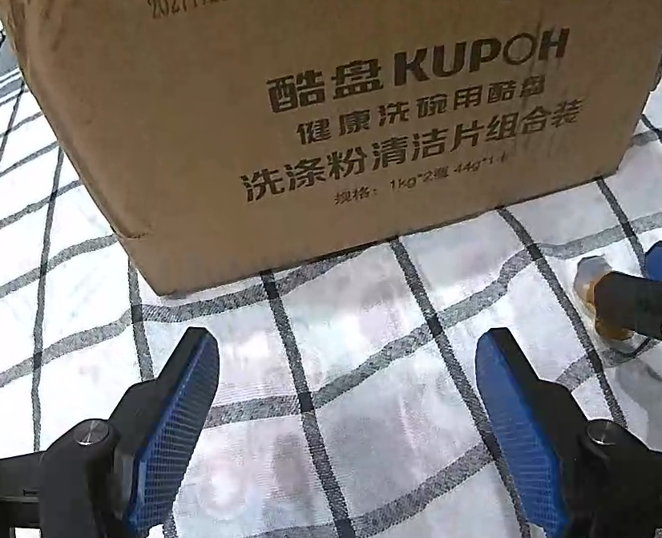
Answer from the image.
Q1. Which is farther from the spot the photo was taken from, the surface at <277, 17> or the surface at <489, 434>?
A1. the surface at <489, 434>

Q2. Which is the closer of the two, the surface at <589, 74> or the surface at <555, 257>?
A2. the surface at <589, 74>

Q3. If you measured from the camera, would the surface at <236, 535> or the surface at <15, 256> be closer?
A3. the surface at <236, 535>

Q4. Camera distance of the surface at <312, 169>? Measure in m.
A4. 0.166 metres

